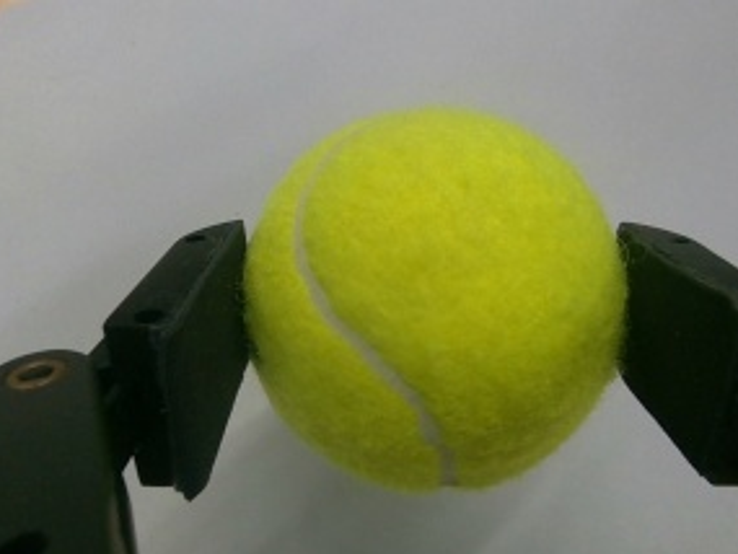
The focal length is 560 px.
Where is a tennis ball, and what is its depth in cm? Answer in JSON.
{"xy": [436, 278], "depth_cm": 8.4}
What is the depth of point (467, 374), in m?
0.083
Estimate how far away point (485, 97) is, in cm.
21.2
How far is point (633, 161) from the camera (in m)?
0.209
